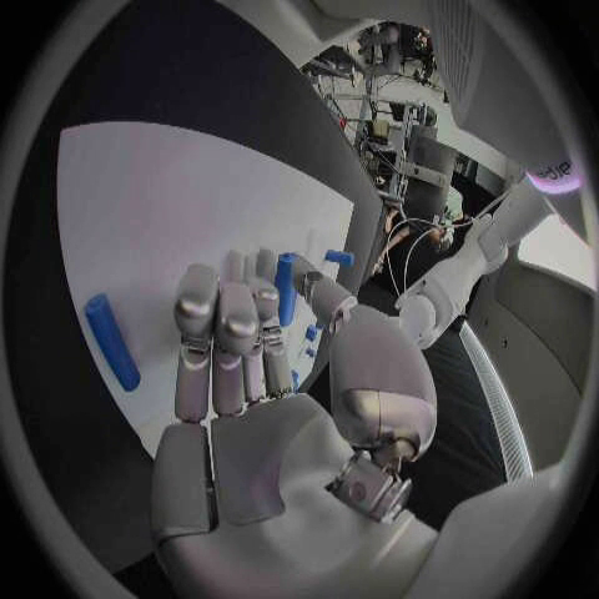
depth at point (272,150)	125mm
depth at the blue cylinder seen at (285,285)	157mm
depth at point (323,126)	164mm
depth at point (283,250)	181mm
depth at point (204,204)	95mm
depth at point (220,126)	83mm
